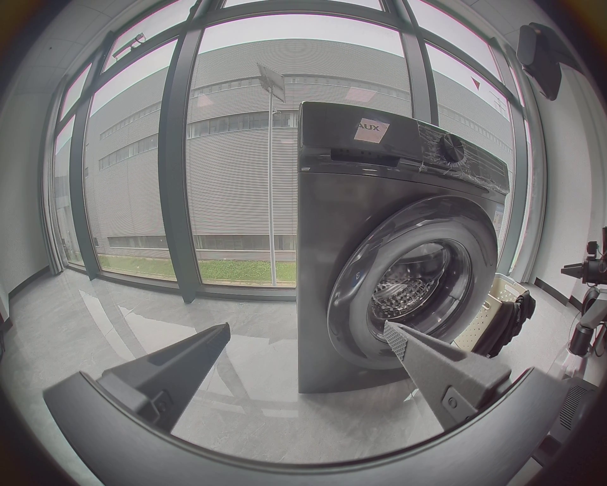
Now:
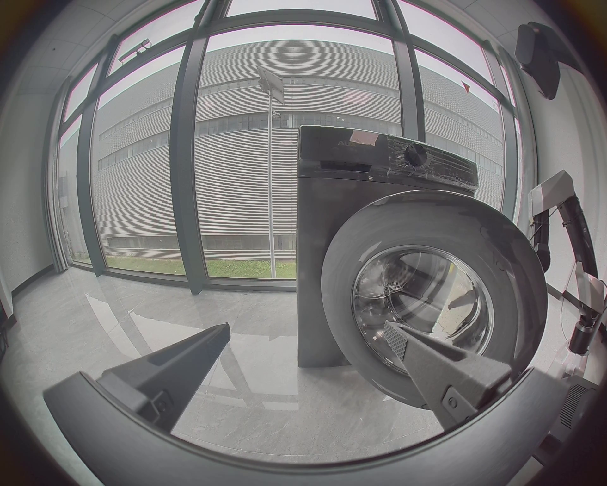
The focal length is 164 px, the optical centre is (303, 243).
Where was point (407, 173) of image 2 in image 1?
[442, 171]
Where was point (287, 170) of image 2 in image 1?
[288, 168]
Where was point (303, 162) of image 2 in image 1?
[306, 149]
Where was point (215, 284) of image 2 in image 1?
[209, 292]
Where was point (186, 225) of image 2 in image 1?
[176, 229]
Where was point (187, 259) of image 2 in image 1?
[178, 265]
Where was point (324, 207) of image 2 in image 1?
[335, 214]
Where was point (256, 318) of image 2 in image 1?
[252, 332]
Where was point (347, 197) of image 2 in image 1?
[366, 200]
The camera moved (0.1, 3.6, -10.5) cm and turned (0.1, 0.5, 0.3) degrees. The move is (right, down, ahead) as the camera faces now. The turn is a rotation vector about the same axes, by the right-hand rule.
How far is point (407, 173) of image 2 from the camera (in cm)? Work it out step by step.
Same point in image 1: (442, 171)
Lens distortion: too large to triangulate
Estimated depth ≈ 34.2 cm
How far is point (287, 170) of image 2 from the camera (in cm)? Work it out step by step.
Same point in image 1: (288, 168)
Lens distortion: small
With the camera's turn undone = (288, 168) rotated by (-0.1, -0.5, -0.3) degrees = (286, 168)
Disparity in y = 168 − 170 = -2 px, too small to triangulate
Estimated depth ≈ 93.7 cm
